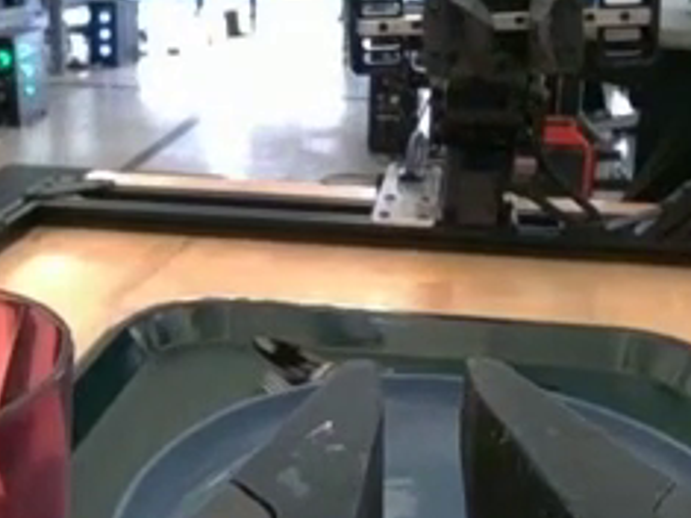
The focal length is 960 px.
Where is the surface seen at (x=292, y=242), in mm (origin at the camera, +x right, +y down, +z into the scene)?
(-44, -13, 774)

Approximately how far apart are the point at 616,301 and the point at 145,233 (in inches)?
14.68

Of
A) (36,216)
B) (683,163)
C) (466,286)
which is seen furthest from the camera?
(683,163)

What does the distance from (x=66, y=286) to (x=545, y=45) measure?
363 millimetres

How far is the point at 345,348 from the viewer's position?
587mm

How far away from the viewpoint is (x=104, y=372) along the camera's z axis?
1.715 ft

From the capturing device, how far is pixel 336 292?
0.673 metres

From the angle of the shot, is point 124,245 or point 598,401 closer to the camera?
point 598,401

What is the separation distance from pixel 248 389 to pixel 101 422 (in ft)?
0.273

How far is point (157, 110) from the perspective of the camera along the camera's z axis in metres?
4.875

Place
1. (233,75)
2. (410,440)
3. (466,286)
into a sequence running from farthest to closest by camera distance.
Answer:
(233,75) → (466,286) → (410,440)

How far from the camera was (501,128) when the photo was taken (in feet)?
2.387

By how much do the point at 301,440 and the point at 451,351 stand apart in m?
0.501

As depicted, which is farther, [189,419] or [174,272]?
[174,272]

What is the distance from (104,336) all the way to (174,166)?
11.533 ft

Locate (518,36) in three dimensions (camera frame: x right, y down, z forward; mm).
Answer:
(100, -129, 556)

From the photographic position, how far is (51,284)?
2.212 feet

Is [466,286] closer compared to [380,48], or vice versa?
[380,48]

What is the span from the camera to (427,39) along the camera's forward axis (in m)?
0.565

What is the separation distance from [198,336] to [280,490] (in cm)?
52.7

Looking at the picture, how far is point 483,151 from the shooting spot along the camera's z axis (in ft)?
2.474

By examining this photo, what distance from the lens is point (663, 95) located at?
3.216 ft

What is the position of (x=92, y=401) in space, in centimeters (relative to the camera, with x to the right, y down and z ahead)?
(-13.3, 7.5, 50.0)
